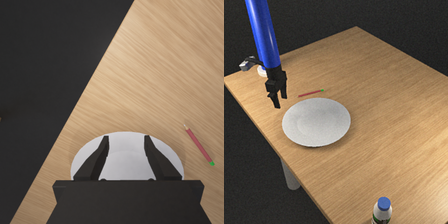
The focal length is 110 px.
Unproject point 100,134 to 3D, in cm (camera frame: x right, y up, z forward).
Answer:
(-2.1, -4.5, 22.5)

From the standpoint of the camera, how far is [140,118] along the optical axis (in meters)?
0.202

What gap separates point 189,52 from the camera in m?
0.156

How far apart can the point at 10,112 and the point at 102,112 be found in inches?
61.76

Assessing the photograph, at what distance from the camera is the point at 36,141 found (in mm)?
1440

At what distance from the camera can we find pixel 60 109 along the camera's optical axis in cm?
125.4

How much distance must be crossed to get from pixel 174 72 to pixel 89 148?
0.203 metres

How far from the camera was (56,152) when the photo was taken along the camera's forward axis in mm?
254

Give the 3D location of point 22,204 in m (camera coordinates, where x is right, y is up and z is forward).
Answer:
(-0.239, -0.251, 0.330)

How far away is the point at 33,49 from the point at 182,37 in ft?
4.319

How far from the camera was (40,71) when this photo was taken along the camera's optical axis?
3.767 feet

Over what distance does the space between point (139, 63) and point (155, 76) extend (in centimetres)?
3.4

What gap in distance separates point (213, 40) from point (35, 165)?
1991 mm

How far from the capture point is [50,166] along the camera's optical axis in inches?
10.65

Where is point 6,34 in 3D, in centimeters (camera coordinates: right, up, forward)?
(-91.2, 67.7, 108.6)

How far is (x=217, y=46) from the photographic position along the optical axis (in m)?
0.148

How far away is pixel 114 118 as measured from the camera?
0.210 m
